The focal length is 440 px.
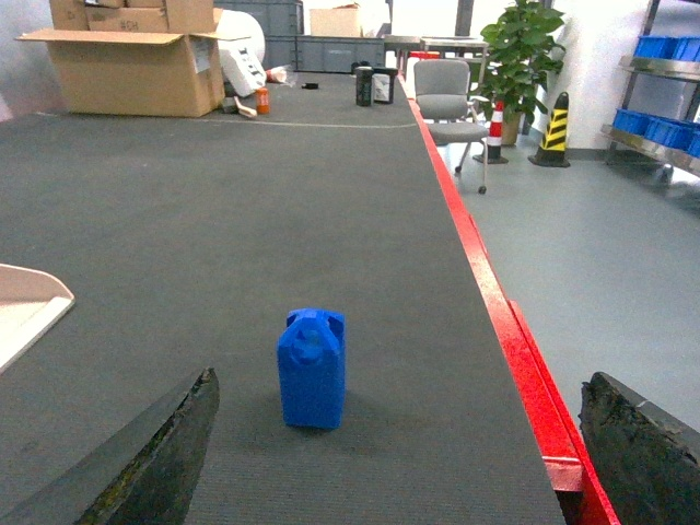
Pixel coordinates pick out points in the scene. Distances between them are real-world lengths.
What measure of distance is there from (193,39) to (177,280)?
1.12m

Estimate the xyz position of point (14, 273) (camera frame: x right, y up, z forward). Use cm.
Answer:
(-38.4, -0.3, 48.2)

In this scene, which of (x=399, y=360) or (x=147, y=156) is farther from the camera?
(x=147, y=156)

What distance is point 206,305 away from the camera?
50.5cm

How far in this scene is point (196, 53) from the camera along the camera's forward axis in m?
1.39

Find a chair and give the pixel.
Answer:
(450, 98)

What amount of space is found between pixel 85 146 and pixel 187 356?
0.94 meters

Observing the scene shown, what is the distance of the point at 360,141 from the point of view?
1.23m

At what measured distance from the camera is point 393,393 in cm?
38.7

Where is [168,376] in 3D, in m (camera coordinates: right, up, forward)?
(-0.175, -0.097, 0.399)

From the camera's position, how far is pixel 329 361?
1.035 ft

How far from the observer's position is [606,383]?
9.2cm

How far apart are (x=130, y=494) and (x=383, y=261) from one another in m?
0.56

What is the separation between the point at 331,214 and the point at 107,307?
389 mm

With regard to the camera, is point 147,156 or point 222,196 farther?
point 147,156

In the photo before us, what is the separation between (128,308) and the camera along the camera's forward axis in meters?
0.49

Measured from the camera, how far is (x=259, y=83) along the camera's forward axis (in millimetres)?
1924
